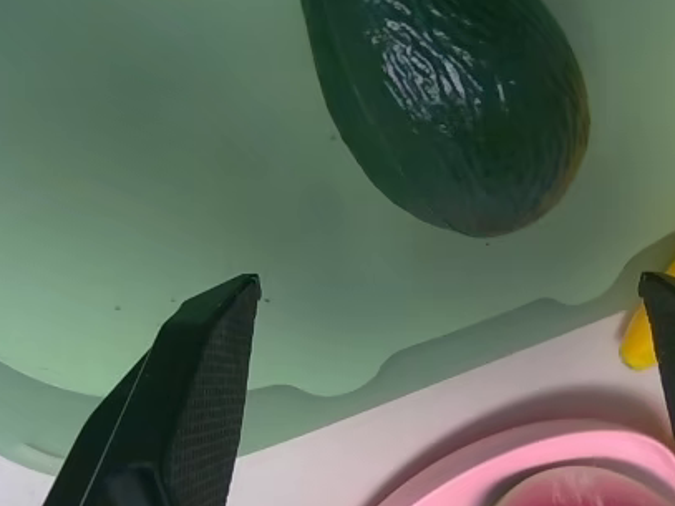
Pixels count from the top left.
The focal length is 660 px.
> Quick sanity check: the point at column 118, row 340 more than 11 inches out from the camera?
no
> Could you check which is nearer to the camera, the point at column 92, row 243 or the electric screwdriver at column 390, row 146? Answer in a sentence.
I don't see any electric screwdriver in this image.
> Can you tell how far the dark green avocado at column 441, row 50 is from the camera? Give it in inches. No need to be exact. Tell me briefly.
Somewhere near 6 inches.
